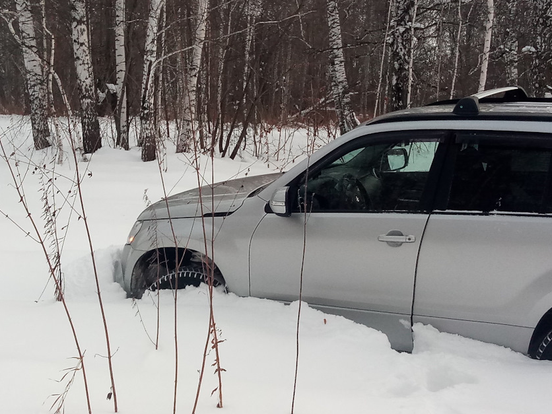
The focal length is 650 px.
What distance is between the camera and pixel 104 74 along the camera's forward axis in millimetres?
19902

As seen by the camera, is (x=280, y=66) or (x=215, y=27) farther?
(x=280, y=66)

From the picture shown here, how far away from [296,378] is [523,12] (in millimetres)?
15203

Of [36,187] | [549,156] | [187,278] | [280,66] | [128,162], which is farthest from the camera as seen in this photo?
[280,66]

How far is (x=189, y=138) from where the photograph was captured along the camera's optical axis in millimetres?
13689

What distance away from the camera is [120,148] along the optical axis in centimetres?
1394

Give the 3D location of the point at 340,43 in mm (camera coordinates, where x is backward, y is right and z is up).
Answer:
(-13871, 1380, 3488)

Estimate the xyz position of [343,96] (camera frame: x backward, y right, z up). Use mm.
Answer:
(-13799, 1431, 2349)

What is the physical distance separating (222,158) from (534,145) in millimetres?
10504

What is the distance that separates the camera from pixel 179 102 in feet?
45.3

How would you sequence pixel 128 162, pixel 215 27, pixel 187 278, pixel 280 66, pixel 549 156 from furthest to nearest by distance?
pixel 280 66 > pixel 215 27 > pixel 128 162 > pixel 187 278 > pixel 549 156

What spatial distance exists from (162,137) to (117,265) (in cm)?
923

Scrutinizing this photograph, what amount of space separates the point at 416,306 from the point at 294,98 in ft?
52.4

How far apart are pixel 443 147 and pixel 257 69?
1056cm

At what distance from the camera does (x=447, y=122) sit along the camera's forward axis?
392 cm

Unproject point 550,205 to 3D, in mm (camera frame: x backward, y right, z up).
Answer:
(-3631, 1545, 11)

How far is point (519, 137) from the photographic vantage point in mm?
3743

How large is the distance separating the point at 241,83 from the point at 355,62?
30.1 feet

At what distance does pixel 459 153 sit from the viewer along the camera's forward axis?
12.7 feet

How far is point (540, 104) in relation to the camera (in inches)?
166

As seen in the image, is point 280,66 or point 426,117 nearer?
point 426,117

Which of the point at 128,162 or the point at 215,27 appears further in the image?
the point at 215,27

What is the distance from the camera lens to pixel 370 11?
2112cm
